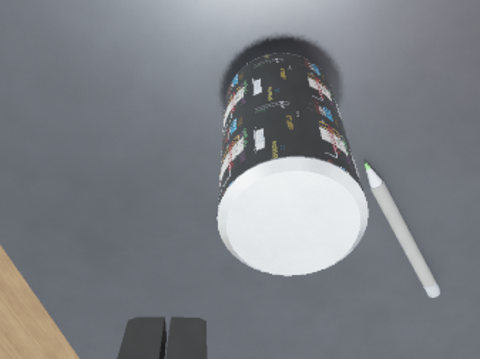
jaw tip to point x=165, y=71 distance: 10 inches
the can side relative to gripper (left/right): Right
camera range to the pen: 15 inches
forward gap from the gripper tips along the gripper's axis to the can: 5 inches
